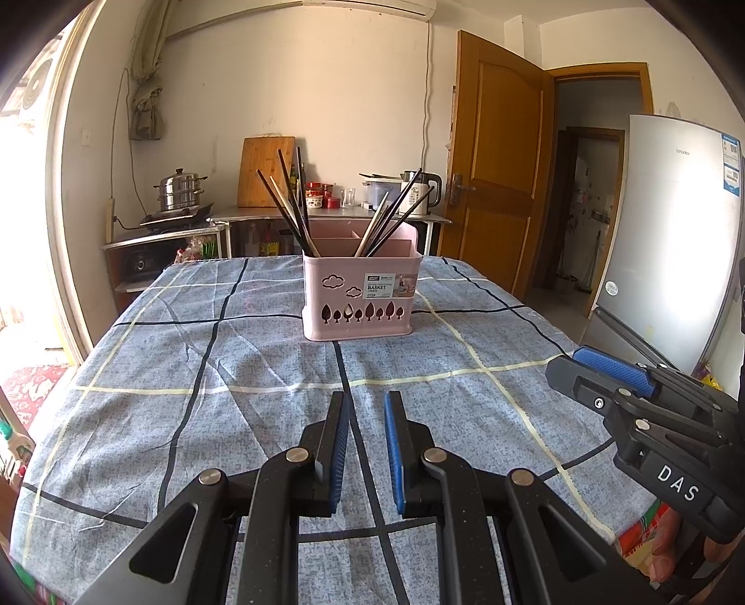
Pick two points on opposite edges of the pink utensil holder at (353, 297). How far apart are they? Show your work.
Real size: about 14.0 cm
Opposite edges: (304, 279), (415, 282)
Apparent size = sqrt((415 - 304)^2 + (282 - 279)^2) = 111 px
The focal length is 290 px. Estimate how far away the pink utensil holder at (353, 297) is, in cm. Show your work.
Distance = focal length * real size / apparent size = 290 * 14.0 / 111 = 36.6 cm
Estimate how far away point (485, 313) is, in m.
0.471
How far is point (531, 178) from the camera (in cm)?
145.3
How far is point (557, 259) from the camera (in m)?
2.815
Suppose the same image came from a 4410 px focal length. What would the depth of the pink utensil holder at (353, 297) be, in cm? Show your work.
Distance = focal length * real size / apparent size = 4410 * 14.0 / 111 = 556.2 cm
